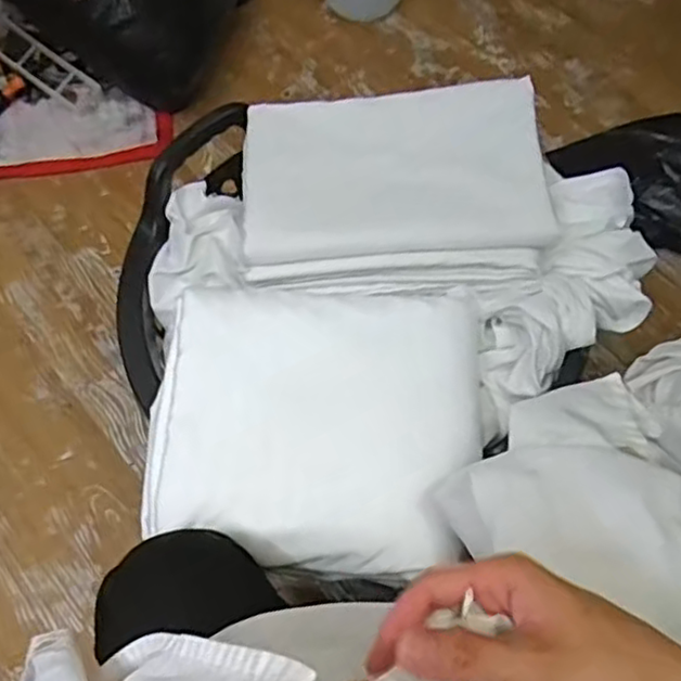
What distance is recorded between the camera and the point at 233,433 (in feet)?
1.91

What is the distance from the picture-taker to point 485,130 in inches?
27.60

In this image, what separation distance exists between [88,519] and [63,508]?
1.55 inches

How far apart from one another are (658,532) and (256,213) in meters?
0.45

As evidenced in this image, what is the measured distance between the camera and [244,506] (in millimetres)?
571

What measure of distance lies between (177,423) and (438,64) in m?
1.00

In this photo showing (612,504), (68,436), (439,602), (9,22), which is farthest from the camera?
(9,22)

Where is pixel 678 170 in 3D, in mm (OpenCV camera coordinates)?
(564, -283, 1215)

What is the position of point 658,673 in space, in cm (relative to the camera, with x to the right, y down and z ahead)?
(13.2, 13.9, 30.2)

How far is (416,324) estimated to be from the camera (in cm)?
61.5

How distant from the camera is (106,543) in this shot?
0.98m

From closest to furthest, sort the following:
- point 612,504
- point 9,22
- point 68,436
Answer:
point 612,504 < point 68,436 < point 9,22

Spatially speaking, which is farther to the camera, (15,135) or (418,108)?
(15,135)

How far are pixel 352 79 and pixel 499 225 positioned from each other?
764mm

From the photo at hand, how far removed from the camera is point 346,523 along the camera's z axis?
57.1 centimetres

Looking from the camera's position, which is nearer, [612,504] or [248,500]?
[612,504]

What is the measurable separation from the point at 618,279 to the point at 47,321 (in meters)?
0.84

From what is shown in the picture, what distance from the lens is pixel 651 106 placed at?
51.02 inches

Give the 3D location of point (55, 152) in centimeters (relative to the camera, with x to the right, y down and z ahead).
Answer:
(-49.6, -32.8, 126.6)

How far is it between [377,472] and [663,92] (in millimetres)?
1035

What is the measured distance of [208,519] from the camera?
0.57 metres

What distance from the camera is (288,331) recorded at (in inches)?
23.71

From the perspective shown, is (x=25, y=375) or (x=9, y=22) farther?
(x=9, y=22)
